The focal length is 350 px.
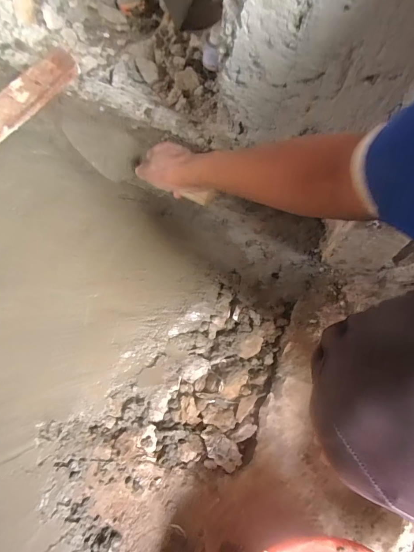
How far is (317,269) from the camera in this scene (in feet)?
2.247

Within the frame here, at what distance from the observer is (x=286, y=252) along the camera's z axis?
69.4 cm

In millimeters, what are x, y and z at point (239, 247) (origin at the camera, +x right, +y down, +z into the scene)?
(65, -53, 692)

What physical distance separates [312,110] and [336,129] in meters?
0.051

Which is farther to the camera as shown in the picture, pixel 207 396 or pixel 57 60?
pixel 57 60

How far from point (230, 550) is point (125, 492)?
183 mm

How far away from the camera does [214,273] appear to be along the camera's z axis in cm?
67.4

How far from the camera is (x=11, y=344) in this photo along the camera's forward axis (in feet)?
1.920

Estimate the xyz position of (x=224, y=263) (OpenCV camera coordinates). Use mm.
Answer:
(35, -21, 677)

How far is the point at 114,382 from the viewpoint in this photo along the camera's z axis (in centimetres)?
58.7

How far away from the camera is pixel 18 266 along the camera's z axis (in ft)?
2.163

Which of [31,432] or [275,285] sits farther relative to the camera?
[275,285]

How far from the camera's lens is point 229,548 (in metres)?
0.494

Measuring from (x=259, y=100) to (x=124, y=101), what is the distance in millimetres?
361

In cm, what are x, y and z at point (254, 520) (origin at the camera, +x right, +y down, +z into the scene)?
(7.5, 38.7, 51.3)

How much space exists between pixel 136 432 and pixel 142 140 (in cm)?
60.4

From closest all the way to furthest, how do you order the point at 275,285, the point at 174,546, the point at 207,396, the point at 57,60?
the point at 174,546 → the point at 207,396 → the point at 275,285 → the point at 57,60

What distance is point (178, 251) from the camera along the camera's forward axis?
2.263 feet

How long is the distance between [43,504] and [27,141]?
0.687 metres

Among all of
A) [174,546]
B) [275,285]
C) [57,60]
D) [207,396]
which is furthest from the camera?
[57,60]

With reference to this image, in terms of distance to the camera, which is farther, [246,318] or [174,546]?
[246,318]

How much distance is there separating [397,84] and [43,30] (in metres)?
0.859

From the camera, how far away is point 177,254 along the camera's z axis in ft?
2.254
